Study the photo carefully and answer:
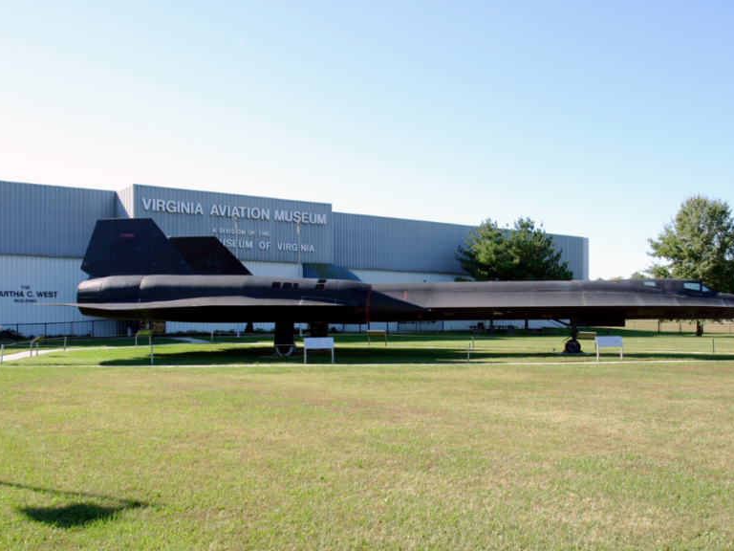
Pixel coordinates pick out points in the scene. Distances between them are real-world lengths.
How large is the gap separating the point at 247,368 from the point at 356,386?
510 cm

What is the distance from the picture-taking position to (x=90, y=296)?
2107 cm

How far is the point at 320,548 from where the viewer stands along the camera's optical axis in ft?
14.2

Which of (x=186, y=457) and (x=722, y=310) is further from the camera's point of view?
(x=722, y=310)

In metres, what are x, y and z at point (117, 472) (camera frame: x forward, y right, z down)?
(6.13, -2.42, 1.92)

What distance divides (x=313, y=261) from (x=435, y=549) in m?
36.2

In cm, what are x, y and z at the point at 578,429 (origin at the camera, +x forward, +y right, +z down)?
(797, 282, 205)

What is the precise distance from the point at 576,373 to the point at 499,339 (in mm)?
20923

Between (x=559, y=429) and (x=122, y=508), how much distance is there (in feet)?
17.6

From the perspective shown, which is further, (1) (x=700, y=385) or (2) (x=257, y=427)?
(1) (x=700, y=385)

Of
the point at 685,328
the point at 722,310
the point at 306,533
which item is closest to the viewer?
the point at 306,533

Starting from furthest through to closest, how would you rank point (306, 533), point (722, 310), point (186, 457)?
point (722, 310) > point (186, 457) > point (306, 533)

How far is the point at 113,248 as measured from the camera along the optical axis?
73.1 feet

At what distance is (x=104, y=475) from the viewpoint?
6.02 metres

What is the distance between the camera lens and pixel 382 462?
20.9ft

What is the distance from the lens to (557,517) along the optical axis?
4.73m

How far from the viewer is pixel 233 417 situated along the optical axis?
892 cm

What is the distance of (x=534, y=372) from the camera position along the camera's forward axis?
1484 cm

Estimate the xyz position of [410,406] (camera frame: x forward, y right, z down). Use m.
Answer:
(9.92, 0.72, 2.13)

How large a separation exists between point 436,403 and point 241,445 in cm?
397

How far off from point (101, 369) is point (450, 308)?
35.1ft

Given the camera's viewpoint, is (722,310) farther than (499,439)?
Yes

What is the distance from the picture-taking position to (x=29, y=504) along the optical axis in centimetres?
522
